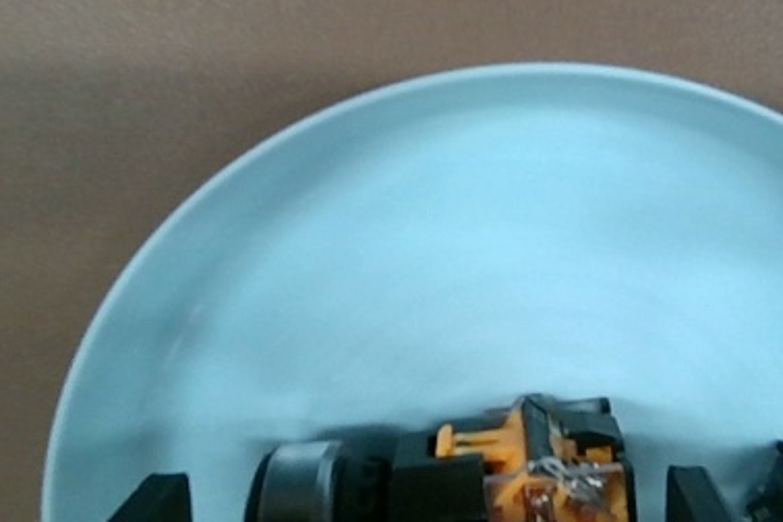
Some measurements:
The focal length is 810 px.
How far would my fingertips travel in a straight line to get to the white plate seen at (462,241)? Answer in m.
0.053 m
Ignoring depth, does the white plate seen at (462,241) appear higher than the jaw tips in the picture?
yes
